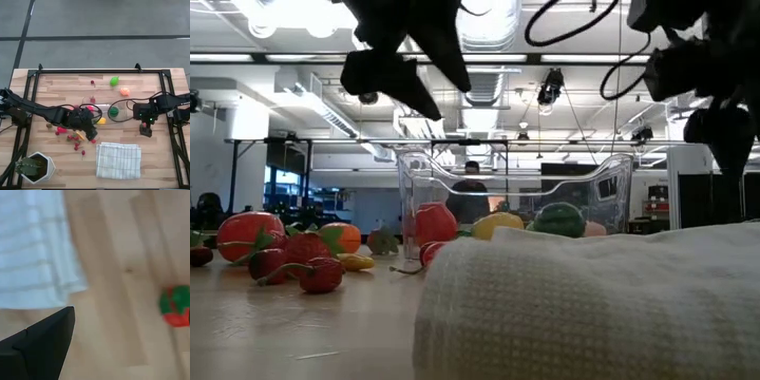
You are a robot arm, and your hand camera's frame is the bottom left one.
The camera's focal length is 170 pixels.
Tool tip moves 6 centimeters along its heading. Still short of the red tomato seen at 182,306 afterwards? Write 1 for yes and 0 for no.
0

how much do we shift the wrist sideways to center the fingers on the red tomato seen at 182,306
Right: 4 centimeters

